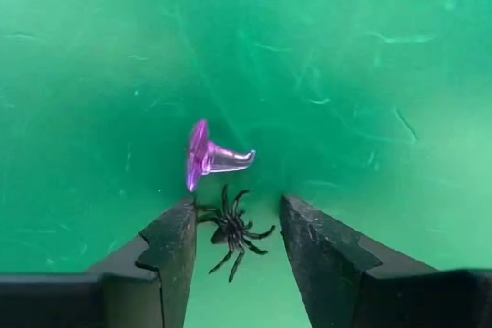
Work out how far the black spider is from the camera's viewpoint. Use mm. Roughly is fine. Spell it out. one hundred six millimetres
Looking at the image, how far left or right of the fingertips is the black spider? Use mm. Roughly is fine. Spell it out. left by six millimetres
